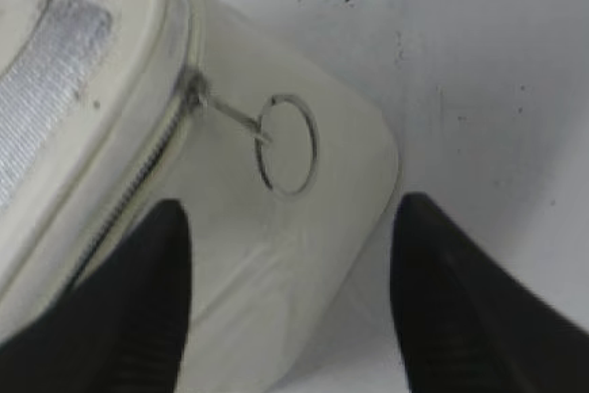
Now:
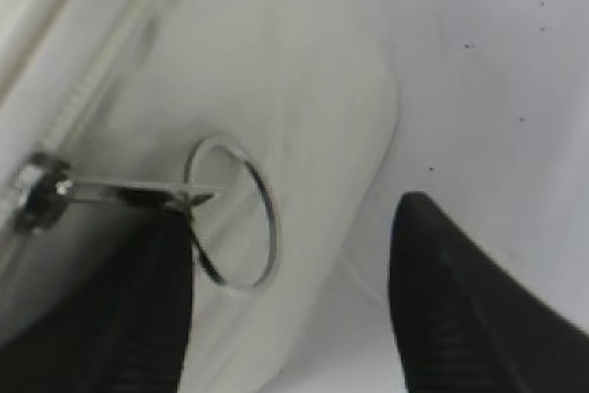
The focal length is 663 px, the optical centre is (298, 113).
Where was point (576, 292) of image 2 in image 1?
hidden
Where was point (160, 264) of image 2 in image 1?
on the gripper
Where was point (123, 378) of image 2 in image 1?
on the gripper
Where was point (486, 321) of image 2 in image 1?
on the gripper
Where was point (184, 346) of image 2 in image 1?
on the gripper
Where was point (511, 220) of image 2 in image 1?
hidden
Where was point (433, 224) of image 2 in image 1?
on the gripper
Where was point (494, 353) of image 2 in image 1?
on the gripper
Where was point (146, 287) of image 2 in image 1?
on the gripper
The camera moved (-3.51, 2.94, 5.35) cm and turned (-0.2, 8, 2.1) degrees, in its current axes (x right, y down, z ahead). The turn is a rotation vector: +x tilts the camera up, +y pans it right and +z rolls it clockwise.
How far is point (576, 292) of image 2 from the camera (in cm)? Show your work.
In image 1: hidden, so can't triangulate
Depth by eye ≈ 16.9 cm
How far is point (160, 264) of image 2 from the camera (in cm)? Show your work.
In image 1: it moves with the camera, so can't triangulate
Depth by eye ≈ 9.7 cm
